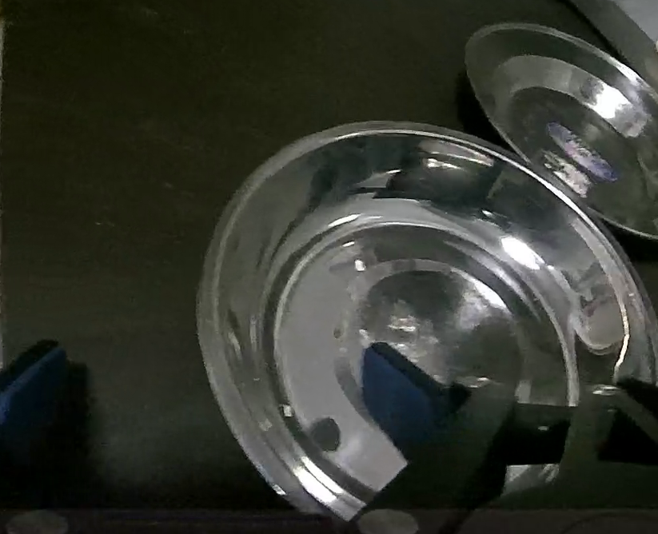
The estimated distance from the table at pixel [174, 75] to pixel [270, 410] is 17.0 cm.
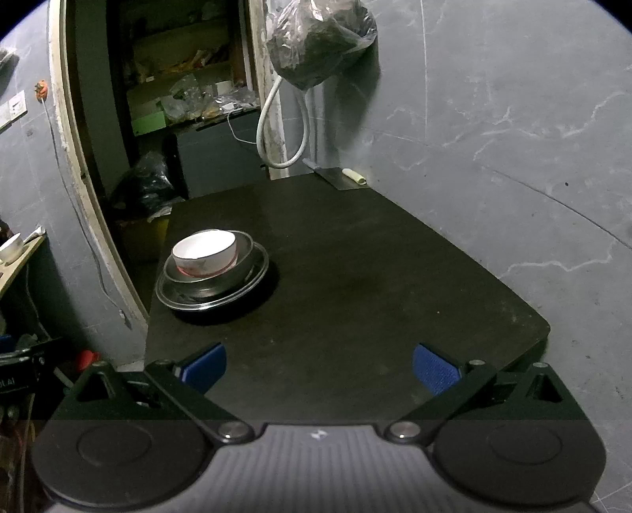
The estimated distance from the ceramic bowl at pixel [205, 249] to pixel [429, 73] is 43.3 cm.
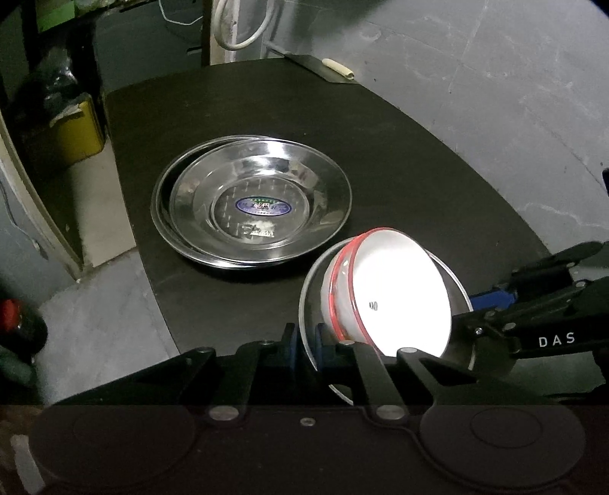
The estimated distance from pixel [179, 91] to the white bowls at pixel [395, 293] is 46.7 cm.
